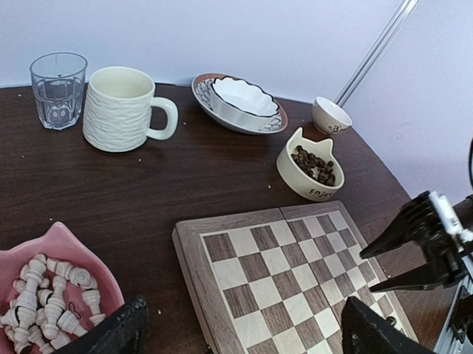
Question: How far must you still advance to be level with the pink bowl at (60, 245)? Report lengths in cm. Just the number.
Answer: 6.8

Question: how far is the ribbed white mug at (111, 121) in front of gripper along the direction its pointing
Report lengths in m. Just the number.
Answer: 0.212

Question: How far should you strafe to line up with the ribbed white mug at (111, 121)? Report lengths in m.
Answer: left 0.165

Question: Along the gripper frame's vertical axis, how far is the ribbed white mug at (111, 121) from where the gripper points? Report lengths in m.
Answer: up 0.047

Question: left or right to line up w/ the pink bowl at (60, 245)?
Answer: left

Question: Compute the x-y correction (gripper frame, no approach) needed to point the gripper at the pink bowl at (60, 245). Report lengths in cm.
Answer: left 15.7 / down 3.0

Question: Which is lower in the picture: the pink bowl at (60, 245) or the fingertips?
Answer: the fingertips

